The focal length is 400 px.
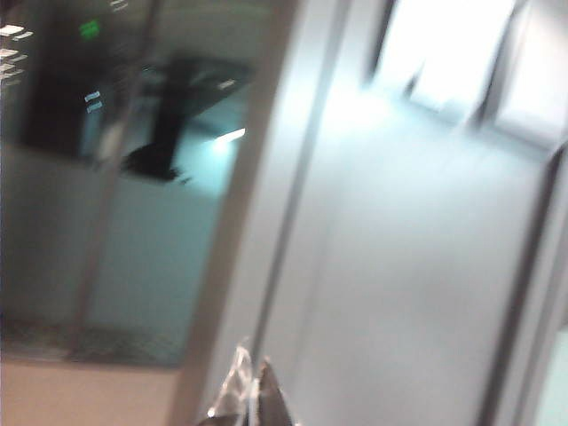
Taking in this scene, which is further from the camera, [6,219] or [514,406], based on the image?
[6,219]

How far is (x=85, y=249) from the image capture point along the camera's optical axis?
2415 mm

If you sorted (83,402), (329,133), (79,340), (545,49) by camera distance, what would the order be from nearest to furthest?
(329,133) → (545,49) → (83,402) → (79,340)

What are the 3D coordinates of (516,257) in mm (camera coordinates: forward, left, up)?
(327, -181, -35)

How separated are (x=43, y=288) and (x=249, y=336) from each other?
2563 millimetres

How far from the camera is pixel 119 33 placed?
2.54 metres

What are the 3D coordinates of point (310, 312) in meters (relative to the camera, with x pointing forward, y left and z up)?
(0.256, -0.012, -0.063)

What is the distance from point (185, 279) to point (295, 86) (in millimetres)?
2585

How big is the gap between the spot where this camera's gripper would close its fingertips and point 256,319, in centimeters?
14.8

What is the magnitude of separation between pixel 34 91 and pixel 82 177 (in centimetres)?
56.1

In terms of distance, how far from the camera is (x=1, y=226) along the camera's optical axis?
88.63 inches

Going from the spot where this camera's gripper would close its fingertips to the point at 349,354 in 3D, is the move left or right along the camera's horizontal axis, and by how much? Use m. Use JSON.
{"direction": "right", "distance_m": 0.049}

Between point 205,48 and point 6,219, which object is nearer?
point 6,219

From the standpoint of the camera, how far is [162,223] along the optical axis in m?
2.58

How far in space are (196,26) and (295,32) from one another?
2857mm

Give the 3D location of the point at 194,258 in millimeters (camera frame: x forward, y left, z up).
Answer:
(2683, 644, -297)

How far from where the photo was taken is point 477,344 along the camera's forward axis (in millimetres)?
327

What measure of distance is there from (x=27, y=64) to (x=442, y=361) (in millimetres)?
2790

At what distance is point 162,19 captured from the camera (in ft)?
8.72

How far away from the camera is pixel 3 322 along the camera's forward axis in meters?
2.28

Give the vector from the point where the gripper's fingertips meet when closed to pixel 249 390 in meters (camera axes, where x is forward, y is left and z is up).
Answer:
(-0.005, 0.000, -0.001)

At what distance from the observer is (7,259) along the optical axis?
89.57 inches

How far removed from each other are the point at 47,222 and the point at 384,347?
2.51 meters

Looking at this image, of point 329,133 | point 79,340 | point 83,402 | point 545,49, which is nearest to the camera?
point 329,133

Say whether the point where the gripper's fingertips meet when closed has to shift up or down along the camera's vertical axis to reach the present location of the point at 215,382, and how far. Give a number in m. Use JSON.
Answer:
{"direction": "down", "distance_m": 0.061}

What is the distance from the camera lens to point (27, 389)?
2.01 m

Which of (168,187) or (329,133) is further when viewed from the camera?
(168,187)
